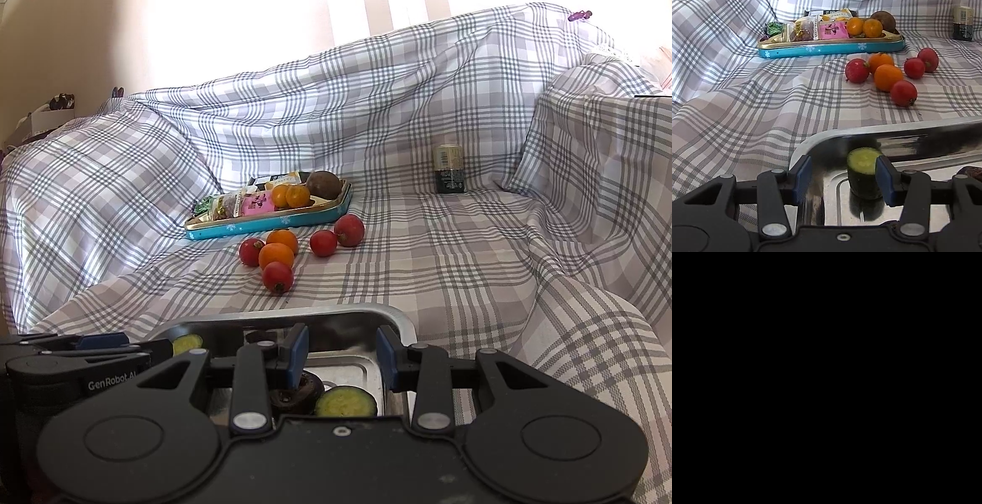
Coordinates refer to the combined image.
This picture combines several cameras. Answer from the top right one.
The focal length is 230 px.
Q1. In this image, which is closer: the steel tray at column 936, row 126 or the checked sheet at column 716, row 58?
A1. steel tray

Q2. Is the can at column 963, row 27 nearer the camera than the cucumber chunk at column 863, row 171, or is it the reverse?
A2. cucumber chunk

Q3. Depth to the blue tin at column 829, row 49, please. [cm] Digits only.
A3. 41.9

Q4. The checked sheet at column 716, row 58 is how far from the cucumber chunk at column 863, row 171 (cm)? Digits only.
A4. 36.0

